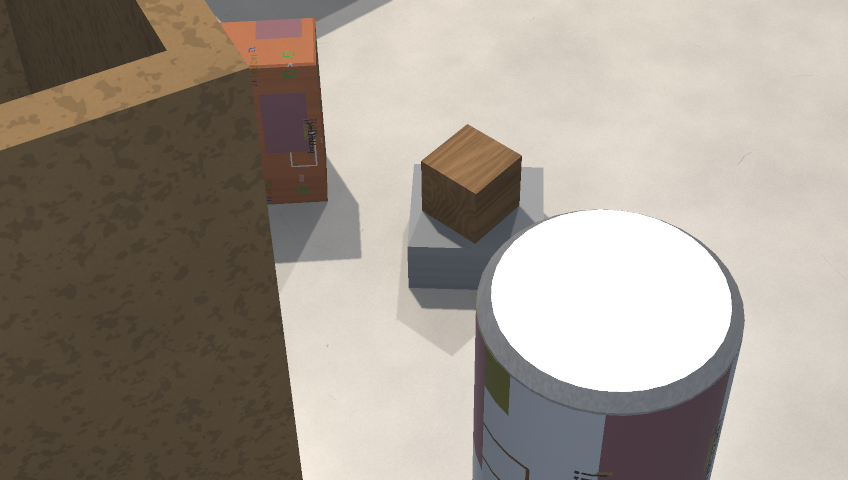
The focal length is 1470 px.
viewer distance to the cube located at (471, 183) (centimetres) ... 52
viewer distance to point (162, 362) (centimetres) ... 35
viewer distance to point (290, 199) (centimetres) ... 58
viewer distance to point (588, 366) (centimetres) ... 39
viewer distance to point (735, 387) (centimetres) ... 52
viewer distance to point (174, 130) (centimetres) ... 31
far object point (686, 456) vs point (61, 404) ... point (686, 456)
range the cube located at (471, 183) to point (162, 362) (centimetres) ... 19
